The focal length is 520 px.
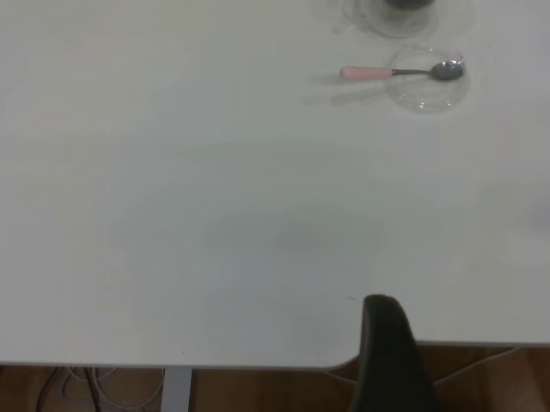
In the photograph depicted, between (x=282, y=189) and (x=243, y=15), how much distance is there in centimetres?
23.2

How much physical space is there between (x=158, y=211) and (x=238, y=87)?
164 millimetres

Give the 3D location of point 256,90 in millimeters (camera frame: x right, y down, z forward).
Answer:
(-26, -132, 568)

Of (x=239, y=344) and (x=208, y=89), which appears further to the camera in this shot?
(x=208, y=89)

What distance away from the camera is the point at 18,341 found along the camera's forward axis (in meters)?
0.457

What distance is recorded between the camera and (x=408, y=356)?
96 millimetres

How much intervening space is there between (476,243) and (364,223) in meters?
0.104

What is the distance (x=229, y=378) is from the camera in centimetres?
123.6

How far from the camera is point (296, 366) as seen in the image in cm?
44.9

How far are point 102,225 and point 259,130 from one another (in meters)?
0.183

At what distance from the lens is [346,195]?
20.25 inches

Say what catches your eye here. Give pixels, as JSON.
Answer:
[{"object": "clear double-walled glass coffee cup", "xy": [408, 9]}]

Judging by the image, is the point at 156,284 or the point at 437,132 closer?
the point at 156,284

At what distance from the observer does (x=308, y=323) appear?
1.516ft

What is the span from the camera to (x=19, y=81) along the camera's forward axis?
574 millimetres

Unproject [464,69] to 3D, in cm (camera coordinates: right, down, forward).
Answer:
(19.8, -15.4, 57.4)

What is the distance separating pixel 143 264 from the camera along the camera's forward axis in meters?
0.485

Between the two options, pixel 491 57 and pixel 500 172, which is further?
pixel 491 57
